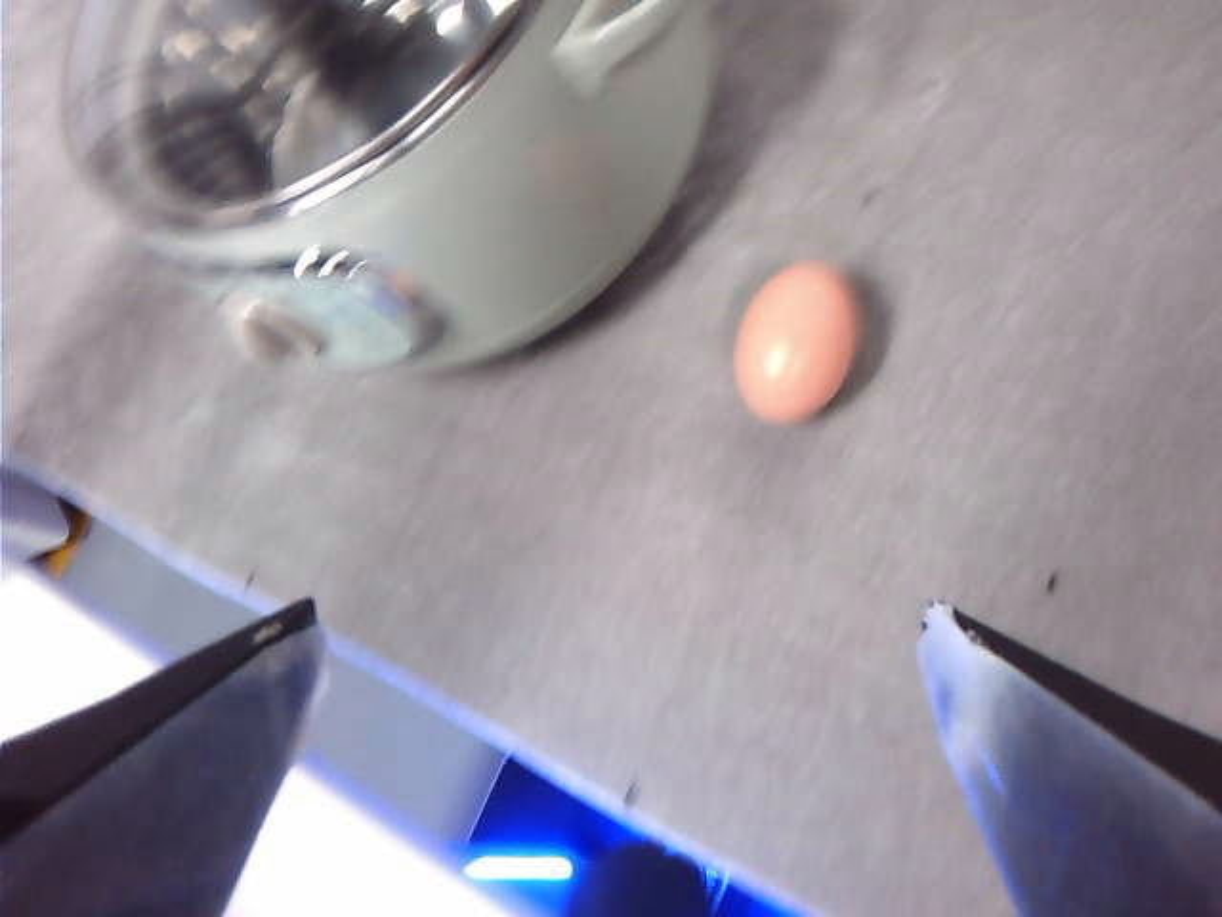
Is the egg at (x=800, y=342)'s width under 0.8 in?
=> no
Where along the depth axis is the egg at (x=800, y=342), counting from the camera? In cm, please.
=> 30.6 cm
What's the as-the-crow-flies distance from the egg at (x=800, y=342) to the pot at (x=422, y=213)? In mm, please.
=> 137 mm
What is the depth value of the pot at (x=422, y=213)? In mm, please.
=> 288 mm
